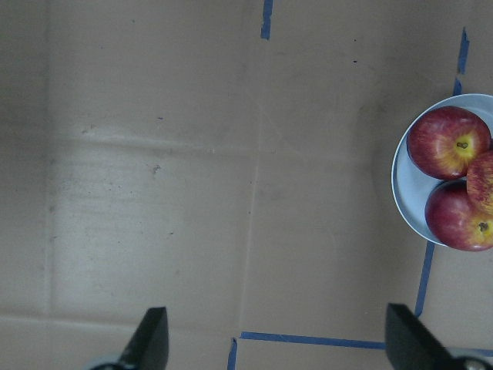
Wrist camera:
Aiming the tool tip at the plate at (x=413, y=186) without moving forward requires 19.2 centimeters right and 3.0 centimeters up.
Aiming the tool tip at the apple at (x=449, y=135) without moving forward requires 19.5 centimeters right and 9.0 centimeters up.
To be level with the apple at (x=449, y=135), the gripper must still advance 21.6 centimeters.
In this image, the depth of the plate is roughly 44.1 centimeters.
